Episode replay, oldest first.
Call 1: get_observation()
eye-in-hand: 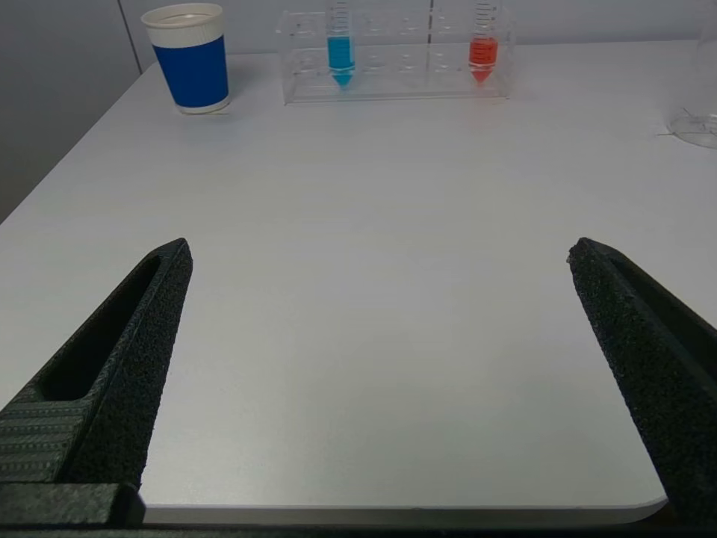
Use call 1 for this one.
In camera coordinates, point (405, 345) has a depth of 27 cm.
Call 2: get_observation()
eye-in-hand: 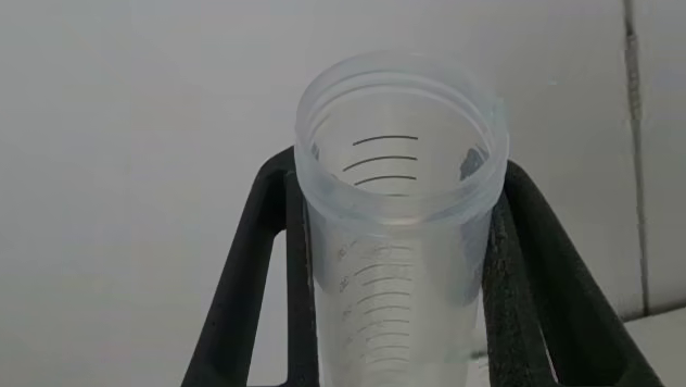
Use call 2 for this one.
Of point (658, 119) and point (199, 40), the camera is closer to point (199, 40).
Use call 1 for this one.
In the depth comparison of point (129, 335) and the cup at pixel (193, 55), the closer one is point (129, 335).
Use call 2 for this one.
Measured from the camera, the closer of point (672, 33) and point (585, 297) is point (585, 297).
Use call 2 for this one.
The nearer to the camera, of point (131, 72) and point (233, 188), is point (131, 72).
